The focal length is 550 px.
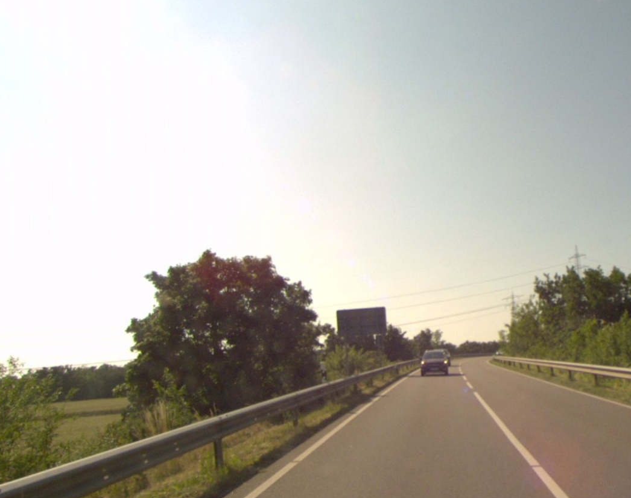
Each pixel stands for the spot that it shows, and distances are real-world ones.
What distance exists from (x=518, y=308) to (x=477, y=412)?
4848 centimetres

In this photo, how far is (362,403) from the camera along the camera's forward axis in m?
16.7

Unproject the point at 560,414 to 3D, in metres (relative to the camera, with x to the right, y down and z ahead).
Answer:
(5.62, 3.73, 11.46)

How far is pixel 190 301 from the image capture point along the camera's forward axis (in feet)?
69.2

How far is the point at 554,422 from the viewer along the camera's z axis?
33.9 ft

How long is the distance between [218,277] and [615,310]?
25382 millimetres

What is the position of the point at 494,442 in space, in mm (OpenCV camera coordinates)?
(3023, 3236, 8576)

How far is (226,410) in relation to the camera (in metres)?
21.4

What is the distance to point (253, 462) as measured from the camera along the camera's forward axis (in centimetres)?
844

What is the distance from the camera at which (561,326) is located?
119 ft

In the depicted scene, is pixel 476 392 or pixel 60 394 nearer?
pixel 60 394

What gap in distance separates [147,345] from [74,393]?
5740 millimetres

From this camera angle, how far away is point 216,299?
20.1 meters

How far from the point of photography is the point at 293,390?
27383mm

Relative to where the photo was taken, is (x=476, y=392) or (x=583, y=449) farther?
(x=476, y=392)

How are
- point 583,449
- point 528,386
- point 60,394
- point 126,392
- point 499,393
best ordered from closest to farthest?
point 583,449
point 60,394
point 499,393
point 528,386
point 126,392

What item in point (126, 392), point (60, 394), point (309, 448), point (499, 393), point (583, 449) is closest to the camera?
point (583, 449)

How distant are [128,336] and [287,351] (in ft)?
19.5

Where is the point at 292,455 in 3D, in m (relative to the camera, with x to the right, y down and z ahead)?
(-0.37, 3.36, 8.84)

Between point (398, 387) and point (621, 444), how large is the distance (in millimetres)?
15469

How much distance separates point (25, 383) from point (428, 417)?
9.23m

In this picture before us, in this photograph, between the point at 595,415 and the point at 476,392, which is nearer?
the point at 595,415

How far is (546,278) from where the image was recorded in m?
39.0
